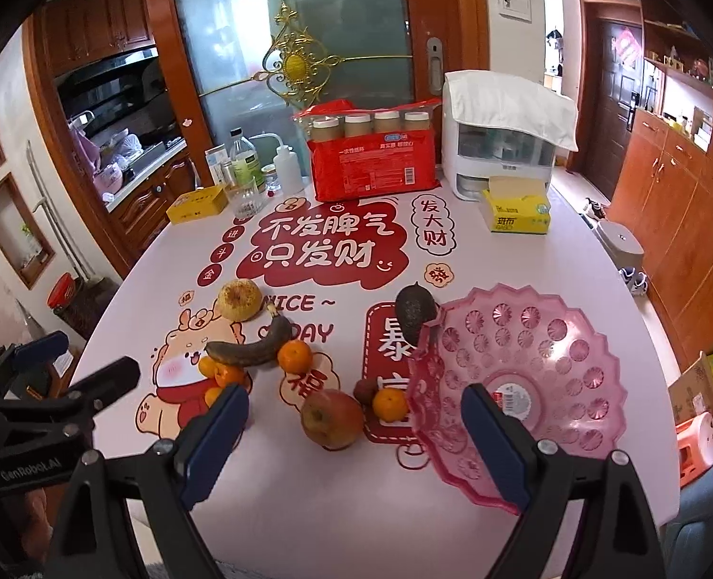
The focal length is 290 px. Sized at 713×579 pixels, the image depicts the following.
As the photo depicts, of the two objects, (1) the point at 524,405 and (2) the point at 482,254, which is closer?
(1) the point at 524,405

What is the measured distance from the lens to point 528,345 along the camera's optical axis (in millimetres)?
333

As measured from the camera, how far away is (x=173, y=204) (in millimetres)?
713

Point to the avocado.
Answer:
(416,308)

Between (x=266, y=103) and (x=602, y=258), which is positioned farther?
(x=266, y=103)

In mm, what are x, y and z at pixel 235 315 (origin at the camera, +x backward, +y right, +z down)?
(-412, -184, 37)

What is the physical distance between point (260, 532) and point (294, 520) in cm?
4.6

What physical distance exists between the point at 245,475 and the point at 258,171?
2.313 feet

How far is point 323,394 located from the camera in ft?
0.956

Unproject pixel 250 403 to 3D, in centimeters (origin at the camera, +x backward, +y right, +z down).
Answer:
(-34.3, -13.9, 14.8)

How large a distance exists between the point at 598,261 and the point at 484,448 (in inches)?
23.31

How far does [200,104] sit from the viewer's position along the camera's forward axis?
0.634m

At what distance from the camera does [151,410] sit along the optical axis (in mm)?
337

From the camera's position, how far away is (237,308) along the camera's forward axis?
0.408m

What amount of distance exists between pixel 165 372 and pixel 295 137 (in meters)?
0.680

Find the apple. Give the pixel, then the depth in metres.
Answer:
(332,418), 0.273 metres

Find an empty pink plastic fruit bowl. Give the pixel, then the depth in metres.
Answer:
[568,368], 0.293 metres

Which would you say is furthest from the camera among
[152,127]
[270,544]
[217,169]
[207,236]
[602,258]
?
[152,127]

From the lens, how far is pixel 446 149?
58.4 centimetres

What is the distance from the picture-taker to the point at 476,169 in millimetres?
534
